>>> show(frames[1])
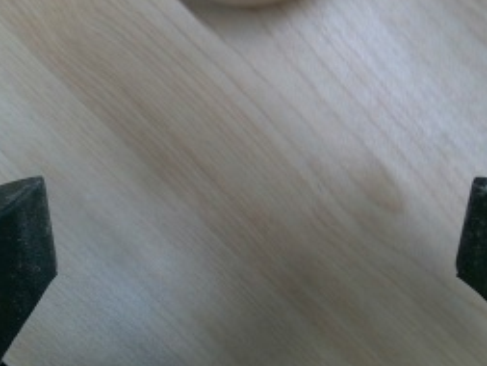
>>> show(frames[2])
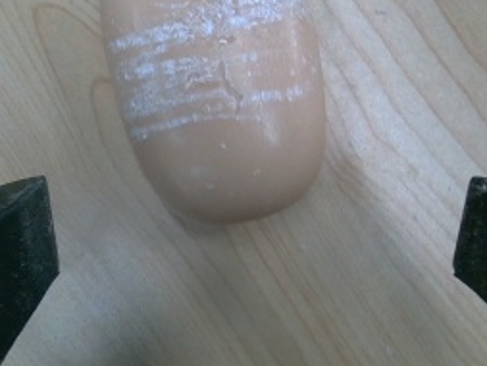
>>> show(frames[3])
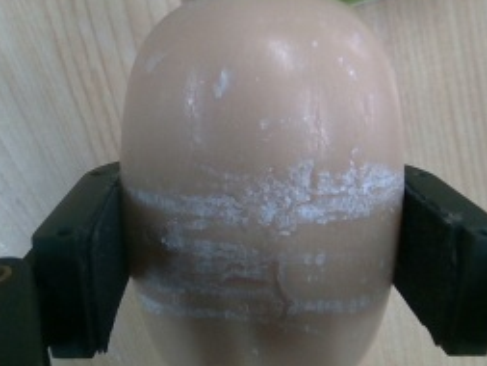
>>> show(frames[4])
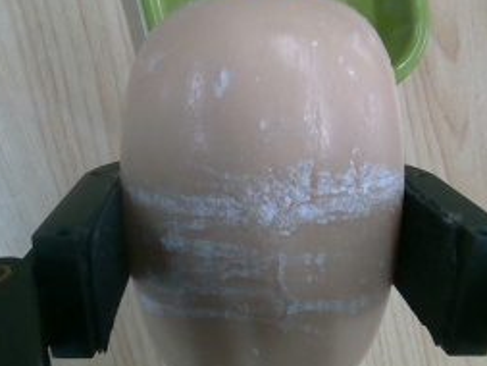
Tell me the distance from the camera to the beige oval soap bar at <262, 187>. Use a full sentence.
In camera coordinates, the beige oval soap bar at <262, 187> has a depth of 65 millimeters.
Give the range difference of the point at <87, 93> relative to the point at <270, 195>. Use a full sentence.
The camera's distance to the point at <87, 93> is greater than its distance to the point at <270, 195> by 95 millimeters.
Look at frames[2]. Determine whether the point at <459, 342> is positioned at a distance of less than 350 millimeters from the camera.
Yes.
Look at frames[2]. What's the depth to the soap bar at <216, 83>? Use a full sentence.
Seen from the camera, the soap bar at <216, 83> lies at a depth of 106 millimeters.
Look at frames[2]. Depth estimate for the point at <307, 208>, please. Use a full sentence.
Seen from the camera, the point at <307, 208> lies at a depth of 137 millimeters.
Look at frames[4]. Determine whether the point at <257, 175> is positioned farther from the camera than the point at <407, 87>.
No.
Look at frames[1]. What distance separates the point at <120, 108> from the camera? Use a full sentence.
From where the picture was taken, the point at <120, 108> is about 122 millimeters away.
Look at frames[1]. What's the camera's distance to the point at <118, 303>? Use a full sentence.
Seen from the camera, the point at <118, 303> lies at a depth of 128 millimeters.
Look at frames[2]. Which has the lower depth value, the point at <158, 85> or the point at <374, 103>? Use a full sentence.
Of the point at <158, 85> and the point at <374, 103>, the one in front from the camera's view is the point at <158, 85>.
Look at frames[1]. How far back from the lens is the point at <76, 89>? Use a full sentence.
The point at <76, 89> is at a depth of 122 millimeters.
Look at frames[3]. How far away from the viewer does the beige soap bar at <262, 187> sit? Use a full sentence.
Looking through the camera, the beige soap bar at <262, 187> is about 65 millimeters away.
